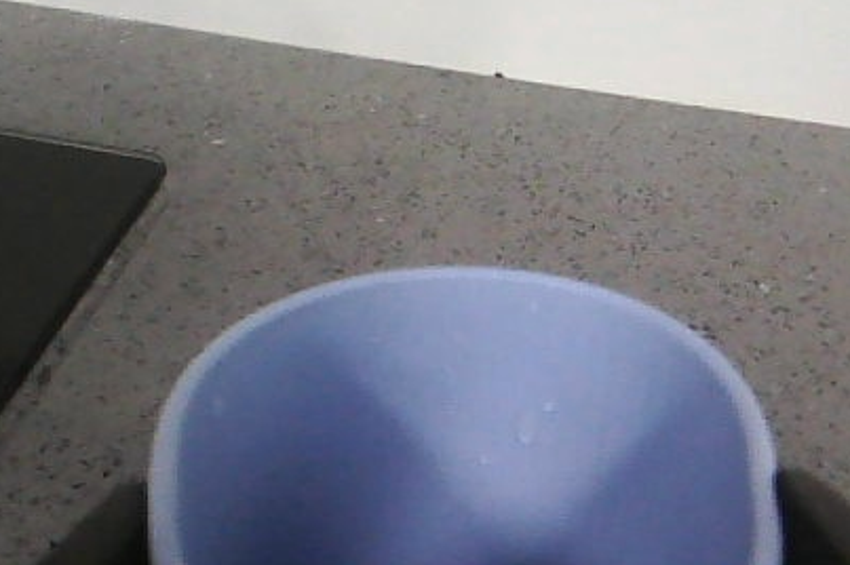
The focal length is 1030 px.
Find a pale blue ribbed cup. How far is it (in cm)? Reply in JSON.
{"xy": [465, 507], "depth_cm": 15.9}
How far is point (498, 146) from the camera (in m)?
0.385
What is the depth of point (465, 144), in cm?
38.4
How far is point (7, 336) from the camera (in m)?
0.278
